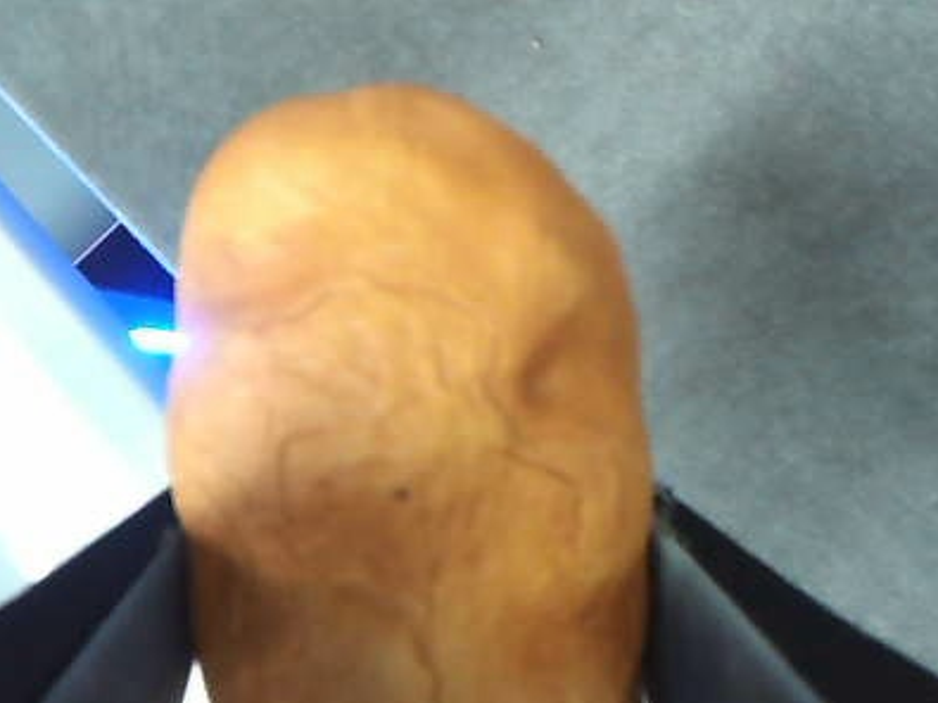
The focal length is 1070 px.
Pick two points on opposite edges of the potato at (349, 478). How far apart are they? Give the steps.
True size ≈ 4.9 cm
Edges: (172, 478), (651, 478)
Apparent size = 651 − 172 = 479 px
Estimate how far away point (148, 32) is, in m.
0.277
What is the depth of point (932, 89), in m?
0.248
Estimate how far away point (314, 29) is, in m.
0.270
